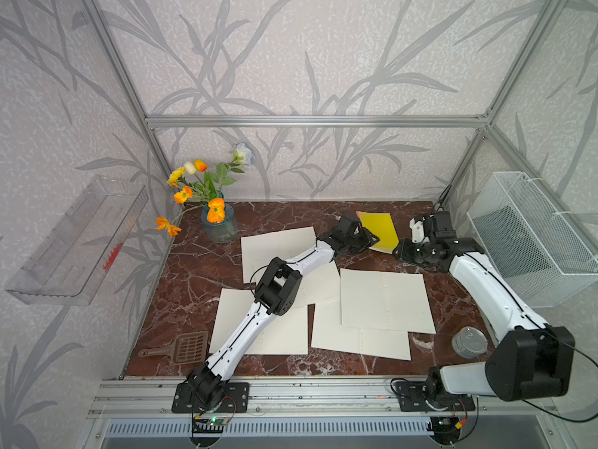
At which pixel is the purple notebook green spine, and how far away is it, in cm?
(390, 301), 92.9 cm
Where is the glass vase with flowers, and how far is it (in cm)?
(197, 184), 95.9 cm
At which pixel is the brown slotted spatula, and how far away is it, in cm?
(200, 339), 84.7 cm
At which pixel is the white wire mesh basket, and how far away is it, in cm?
(550, 270), 60.7 cm
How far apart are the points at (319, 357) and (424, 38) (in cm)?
98.5
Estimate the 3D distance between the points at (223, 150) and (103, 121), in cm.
38.7
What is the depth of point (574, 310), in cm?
68.6
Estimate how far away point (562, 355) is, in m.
0.41
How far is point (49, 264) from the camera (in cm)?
62.1
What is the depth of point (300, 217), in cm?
117.8
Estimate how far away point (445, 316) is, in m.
0.91
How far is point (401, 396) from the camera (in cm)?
75.4
